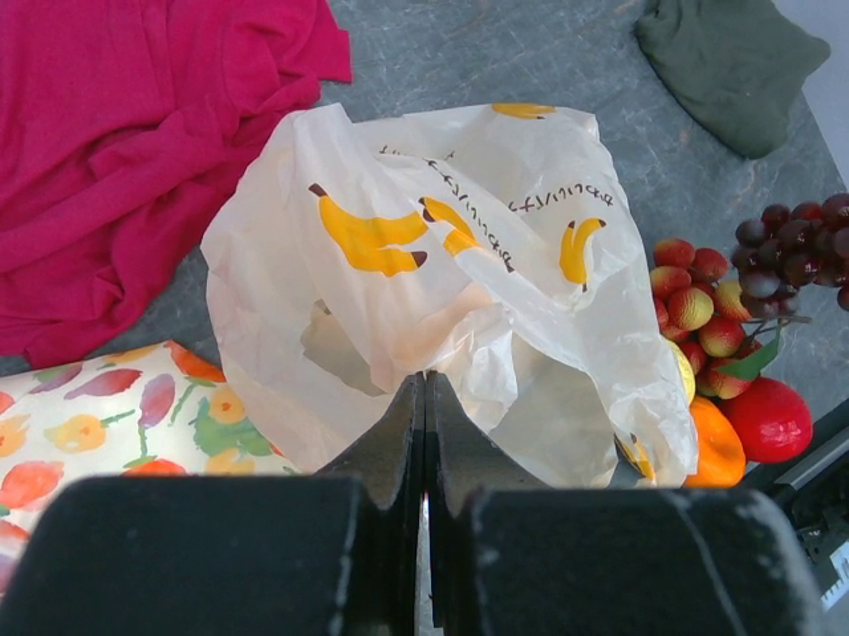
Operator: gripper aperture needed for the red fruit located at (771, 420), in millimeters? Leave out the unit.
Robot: 66
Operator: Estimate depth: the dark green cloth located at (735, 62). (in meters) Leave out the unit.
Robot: 0.626
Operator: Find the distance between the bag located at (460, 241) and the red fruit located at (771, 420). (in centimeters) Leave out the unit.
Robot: 37.6
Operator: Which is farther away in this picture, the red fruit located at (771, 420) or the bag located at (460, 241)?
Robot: red fruit
